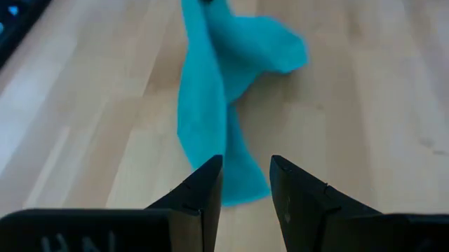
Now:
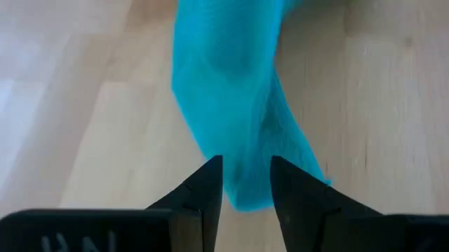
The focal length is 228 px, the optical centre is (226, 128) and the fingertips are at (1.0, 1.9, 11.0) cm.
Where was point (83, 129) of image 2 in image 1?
[119, 160]
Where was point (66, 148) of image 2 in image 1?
[107, 173]
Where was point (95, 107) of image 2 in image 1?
[126, 146]
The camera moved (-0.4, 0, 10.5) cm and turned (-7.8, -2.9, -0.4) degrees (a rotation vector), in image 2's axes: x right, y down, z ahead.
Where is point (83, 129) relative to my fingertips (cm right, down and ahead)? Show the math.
Match in image 1: (119, 160)
Lens distortion: small
With the camera's turn undone = (119, 160) rotated by (7.8, 2.9, 0.4) degrees = (134, 128)
Parallax in x = 134 - 83 = 51 px
Pixels from centre = 134 - 226 = -92 px
Depth = (focal length · move right - pixels from centre · move ahead) / parallax = (228 · (-0.4) - (-92) · 10.5) / 51 = (-91.2 - (-966)) / 51 = 874.8 / 51 = 17.2 cm
Right of the camera = (x - centre x) · depth / focal length = (83 - 226) · 17.2 / 228 = -10.8 cm
Down from the camera = (y - centre y) · depth / focal length = (129 - 128) · 17.2 / 228 = 0.1 cm
From the fingertips = (right, down, depth) - fingertips = (-10.8, 0.1, 17.2) - (1.0, 1.9, 11.0) = (-11.8, -1.8, 6.2) cm
Between the fingers? no
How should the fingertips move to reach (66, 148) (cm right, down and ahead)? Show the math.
Match in image 1: (107, 173)
Lens distortion: small
With the camera's turn undone = (107, 173) rotated by (7.8, 2.9, 0.4) degrees = (123, 140)
Parallax in x = 123 - 66 = 57 px
Pixels from centre = 123 - 226 = -103 px
Depth = (focal length · move right - pixels from centre · move ahead) / parallax = (228 · (-0.4) - (-103) · 10.5) / 57 = (-91.2 - (-1081.5)) / 57 = 990.3 / 57 = 17.4 cm
Right of the camera ≈ -12.4 cm
Down from the camera ≈ 1.6 cm
From the fingertips = (right, down, depth) - fingertips = (-12.4, 1.6, 17.4) - (1.0, 1.9, 11.0) = (-13.4, -0.3, 6.4) cm
Between the fingers? no
